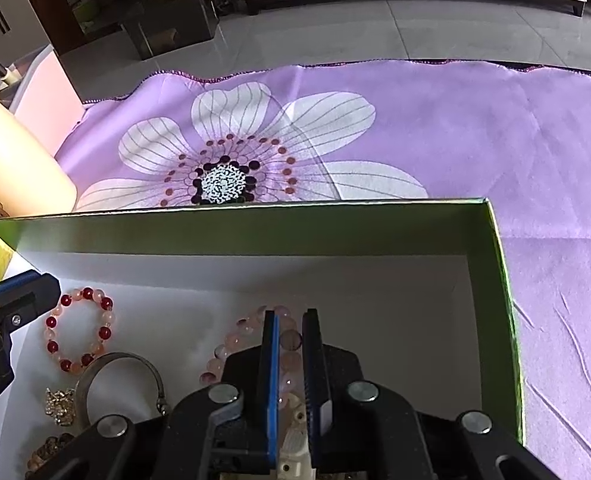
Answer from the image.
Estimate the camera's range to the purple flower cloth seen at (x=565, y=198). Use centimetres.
About 19.0 centimetres
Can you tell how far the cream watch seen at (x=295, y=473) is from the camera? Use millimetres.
About 106 millimetres
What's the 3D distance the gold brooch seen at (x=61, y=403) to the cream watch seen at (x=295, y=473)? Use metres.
About 0.144 metres
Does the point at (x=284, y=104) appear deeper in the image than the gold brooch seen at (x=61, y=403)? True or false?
True
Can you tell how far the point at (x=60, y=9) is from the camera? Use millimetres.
About 1736 millimetres
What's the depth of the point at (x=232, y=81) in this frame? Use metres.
About 0.322 metres
